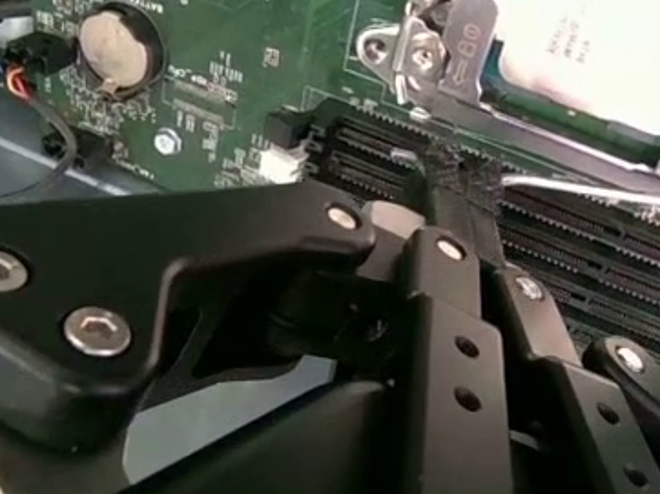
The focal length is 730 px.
[request] What is the true 3D distance from the surface at [137, 239] to the thin silver locking lever seen at [648, 201]?
A. 114 mm B. 432 mm C. 839 mm D. 222 mm
[reply] A
[request] the depth at the thin silver locking lever seen at [648, 201]?
A. 307 mm B. 1215 mm C. 611 mm D. 154 mm
[reply] D
[request] How far would I have to move to get from the surface at [363, 462] to the surface at [381, 144] in a straight line?
A. 230 mm B. 107 mm C. 494 mm
[reply] B
[request] If I'm looking through this camera, how far away is the surface at [137, 239]?
A. 88 mm B. 47 mm
[reply] A
[request] quick q: the surface at [536, 436] farther from cam than the surface at [381, 144]?
A. No B. Yes
[reply] A
